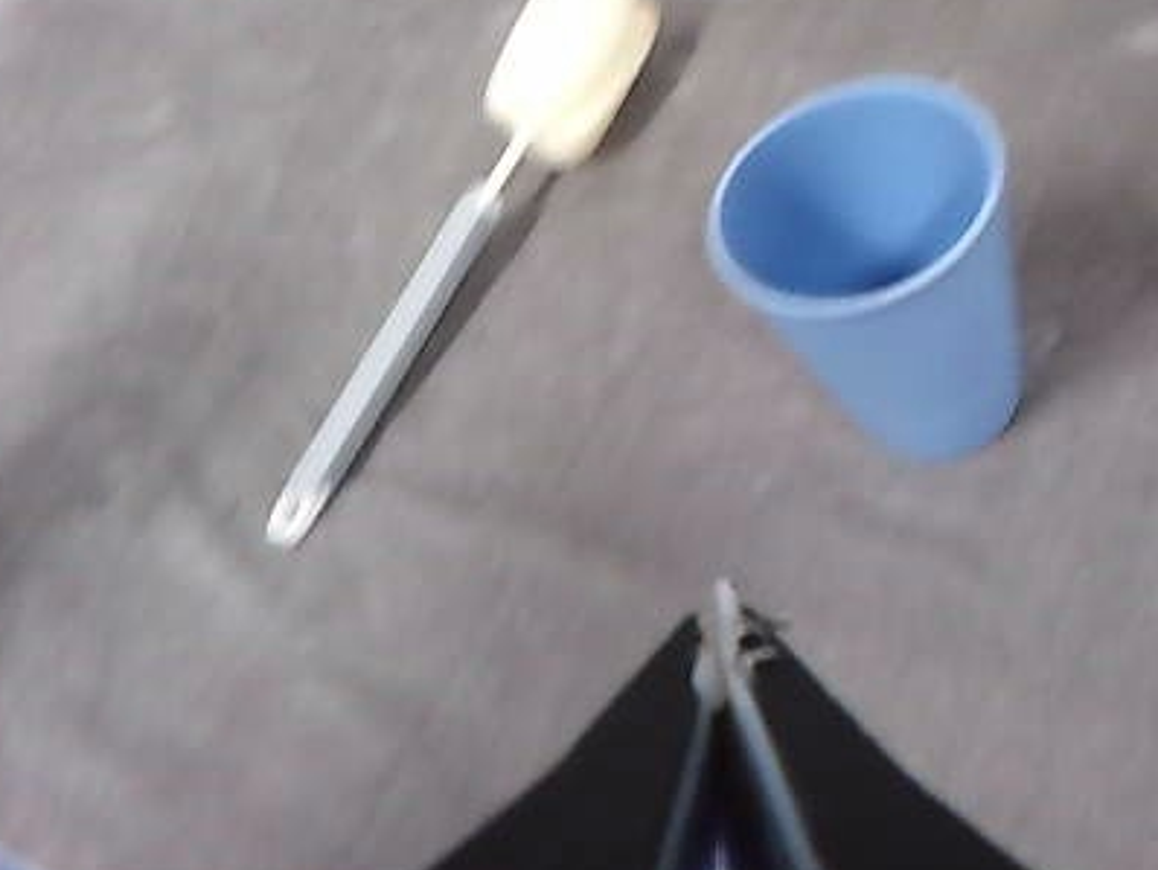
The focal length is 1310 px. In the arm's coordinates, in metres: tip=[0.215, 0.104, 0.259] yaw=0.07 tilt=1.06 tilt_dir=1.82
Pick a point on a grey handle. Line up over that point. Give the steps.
Grey handle: pixel (373, 382)
Spot straight below the gripper: below the image
Error right in the image: about -0.220 m
Error up in the image: about 0.261 m
Image right, in the arm's axes = (cos(yaw), sin(yaw)) = (cos(0.07), sin(0.07)) = (0.998, 0.070)
Image up, in the arm's axes = (-sin(yaw), cos(yaw)) = (-0.070, 0.998)
Move = error right * image right + error up * image up = -0.220 * (0.998, 0.070) + 0.261 * (-0.070, 0.998) = (-0.238, 0.245) m
New position = tip + move = (0.215, 0.104) + (-0.238, 0.245) = (-0.023, 0.349) m
Length of the move = sqrt((-0.238)^2 + 0.245^2) = 0.342 m
Already lined up (within 0.02 m)? 0.342 >= 0.02, so no
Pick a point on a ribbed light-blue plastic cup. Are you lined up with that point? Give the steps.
Ribbed light-blue plastic cup: pixel (859, 222)
Spot straight below the gripper: below the image
Error right in the image: about -0.011 m
Error up in the image: about 0.232 m
Image right, in the arm's axes = (cos(yaw), sin(yaw)) = (cos(0.07), sin(0.07)) = (0.998, 0.070)
Image up, in the arm's axes = (-sin(yaw), cos(yaw)) = (-0.070, 0.998)
Move = error right * image right + error up * image up = -0.011 * (0.998, 0.070) + 0.232 * (-0.070, 0.998) = (-0.027, 0.231) m
New position = tip + move = (0.215, 0.104) + (-0.027, 0.231) = (0.188, 0.335) m
Length of the move = sqrt((-0.027)^2 + 0.231^2) = 0.233 m
Lined up (within 0.02 m)? 0.233 >= 0.02, so no
